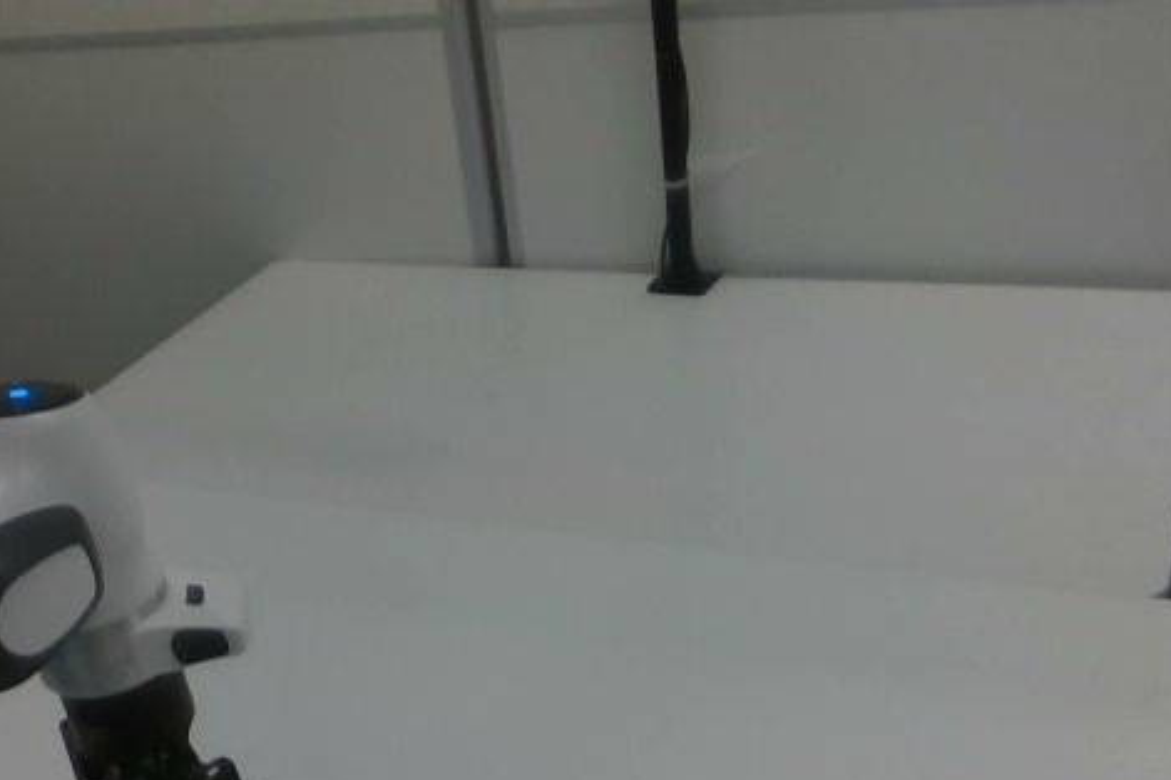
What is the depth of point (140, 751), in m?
0.911
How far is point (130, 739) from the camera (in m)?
0.905
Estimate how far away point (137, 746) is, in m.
0.909
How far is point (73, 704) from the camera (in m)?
0.899
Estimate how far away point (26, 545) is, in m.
0.773
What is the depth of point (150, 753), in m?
0.915
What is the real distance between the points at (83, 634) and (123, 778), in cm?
14.7
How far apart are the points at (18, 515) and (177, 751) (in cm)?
20.6
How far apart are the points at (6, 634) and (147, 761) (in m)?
0.195
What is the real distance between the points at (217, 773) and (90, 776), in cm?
13.4
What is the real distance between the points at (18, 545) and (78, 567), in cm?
4.0
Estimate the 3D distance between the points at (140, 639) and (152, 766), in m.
0.106
